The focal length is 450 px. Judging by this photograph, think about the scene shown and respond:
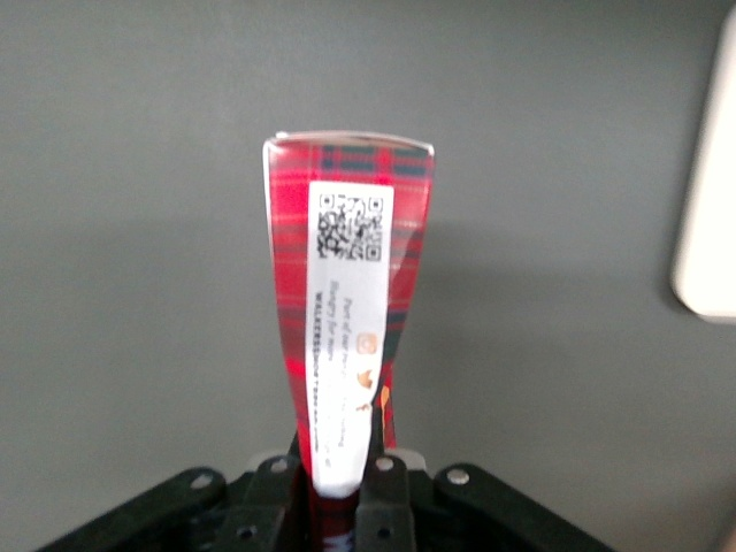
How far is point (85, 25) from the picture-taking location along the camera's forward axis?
33.1 centimetres

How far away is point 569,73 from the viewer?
14.17 inches

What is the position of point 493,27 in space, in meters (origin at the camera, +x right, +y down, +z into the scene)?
(0.097, -0.201, 0.349)

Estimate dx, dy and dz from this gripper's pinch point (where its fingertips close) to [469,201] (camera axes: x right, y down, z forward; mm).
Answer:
(96, -120, 215)

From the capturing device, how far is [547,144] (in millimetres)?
372

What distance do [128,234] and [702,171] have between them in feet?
1.611

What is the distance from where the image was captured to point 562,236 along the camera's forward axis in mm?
390

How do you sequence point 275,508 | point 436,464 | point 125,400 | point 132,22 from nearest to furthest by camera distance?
point 275,508 < point 132,22 < point 125,400 < point 436,464

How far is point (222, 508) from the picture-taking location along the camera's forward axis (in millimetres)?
108

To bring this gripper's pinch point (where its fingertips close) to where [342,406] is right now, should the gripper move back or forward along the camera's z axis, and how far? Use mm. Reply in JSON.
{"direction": "back", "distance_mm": 59}

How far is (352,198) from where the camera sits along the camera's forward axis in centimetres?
9.5

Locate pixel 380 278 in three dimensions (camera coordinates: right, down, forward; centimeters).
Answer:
(0.2, -0.1, 9.9)

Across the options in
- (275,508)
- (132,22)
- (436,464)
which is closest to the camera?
(275,508)

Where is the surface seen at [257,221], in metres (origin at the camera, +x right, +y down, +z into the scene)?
(-0.095, -0.051, 0.372)

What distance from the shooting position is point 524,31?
35.1 cm

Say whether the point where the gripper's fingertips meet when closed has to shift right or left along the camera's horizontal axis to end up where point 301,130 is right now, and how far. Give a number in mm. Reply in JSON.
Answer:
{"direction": "left", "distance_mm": 43}

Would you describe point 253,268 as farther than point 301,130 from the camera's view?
Yes

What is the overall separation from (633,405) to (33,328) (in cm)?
55.4

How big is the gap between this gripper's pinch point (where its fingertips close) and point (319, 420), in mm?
61

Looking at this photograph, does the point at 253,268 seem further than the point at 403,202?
Yes

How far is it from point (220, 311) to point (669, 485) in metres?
0.482

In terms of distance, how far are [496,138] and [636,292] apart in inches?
7.64

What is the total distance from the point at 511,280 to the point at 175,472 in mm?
359

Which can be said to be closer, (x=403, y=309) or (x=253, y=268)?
(x=403, y=309)

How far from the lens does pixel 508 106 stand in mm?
363

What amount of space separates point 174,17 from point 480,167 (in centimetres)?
26.3

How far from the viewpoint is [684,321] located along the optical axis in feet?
1.366
